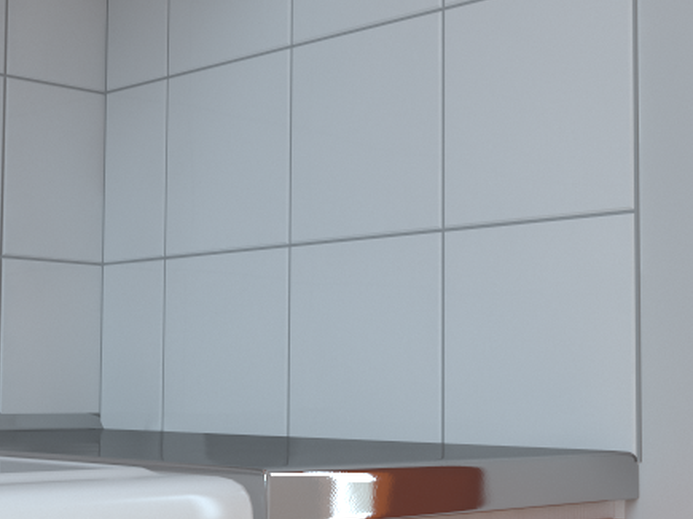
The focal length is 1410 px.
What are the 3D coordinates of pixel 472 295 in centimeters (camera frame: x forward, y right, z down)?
(114, 10, 3)

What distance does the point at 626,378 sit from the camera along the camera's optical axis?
3.40 feet

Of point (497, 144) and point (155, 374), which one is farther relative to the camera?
point (155, 374)

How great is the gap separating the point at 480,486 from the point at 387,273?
0.34 m

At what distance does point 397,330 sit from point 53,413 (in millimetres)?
446

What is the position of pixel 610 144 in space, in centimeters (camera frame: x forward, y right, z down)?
(106, 20, -9)

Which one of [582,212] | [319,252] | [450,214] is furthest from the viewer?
[319,252]

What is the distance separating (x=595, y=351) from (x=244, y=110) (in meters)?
0.47

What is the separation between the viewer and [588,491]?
983 millimetres

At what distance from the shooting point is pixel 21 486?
681 mm

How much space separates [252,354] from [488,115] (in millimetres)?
343

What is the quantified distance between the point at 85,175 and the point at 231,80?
228 mm

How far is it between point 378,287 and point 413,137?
13 cm

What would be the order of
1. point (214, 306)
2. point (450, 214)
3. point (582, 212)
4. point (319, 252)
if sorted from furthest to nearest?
point (214, 306) → point (319, 252) → point (450, 214) → point (582, 212)

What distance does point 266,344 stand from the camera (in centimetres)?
132

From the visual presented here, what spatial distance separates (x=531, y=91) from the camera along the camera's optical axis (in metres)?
1.12

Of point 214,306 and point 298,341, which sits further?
point 214,306

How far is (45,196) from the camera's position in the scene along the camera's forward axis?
1.47 m

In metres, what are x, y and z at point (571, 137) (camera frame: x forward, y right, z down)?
(1.09, 0.17, -0.09)

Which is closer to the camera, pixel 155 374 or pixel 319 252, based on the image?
pixel 319 252

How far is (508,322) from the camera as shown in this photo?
1.12 meters

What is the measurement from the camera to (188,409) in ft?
4.56

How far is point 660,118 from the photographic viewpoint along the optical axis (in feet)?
3.40
